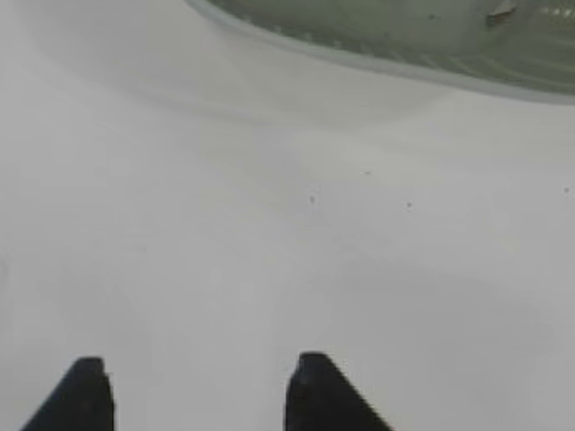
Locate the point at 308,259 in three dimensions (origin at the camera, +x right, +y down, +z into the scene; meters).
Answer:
(0.007, 0.016, 0.290)

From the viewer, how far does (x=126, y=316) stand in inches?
11.12

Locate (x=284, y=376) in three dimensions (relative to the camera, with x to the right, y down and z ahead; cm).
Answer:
(-0.1, 5.8, 29.4)

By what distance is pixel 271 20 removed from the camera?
272 mm

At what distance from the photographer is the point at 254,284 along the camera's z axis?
0.288 m

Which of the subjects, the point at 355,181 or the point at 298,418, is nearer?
the point at 298,418

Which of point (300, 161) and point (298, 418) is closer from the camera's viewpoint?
point (298, 418)

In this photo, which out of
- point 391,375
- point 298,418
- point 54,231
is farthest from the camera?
point 391,375

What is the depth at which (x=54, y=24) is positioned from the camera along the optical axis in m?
0.266

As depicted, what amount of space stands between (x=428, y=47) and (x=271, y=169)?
0.067 metres

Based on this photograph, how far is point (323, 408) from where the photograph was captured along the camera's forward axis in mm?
100

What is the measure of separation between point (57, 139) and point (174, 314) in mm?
73

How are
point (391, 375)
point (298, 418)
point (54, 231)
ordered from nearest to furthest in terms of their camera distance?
point (298, 418) → point (54, 231) → point (391, 375)

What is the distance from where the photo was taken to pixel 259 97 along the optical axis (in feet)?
0.919

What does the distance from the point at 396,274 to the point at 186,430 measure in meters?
0.093

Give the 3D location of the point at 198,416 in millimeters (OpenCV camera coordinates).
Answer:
(-32, 72, 291)

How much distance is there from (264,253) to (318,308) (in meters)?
0.028

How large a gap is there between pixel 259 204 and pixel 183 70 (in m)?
0.053

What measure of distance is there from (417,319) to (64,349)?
12.5cm

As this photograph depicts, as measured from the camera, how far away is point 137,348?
285 mm

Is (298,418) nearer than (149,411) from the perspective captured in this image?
Yes

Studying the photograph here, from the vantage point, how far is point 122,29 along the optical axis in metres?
0.270

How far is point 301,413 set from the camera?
0.103 metres
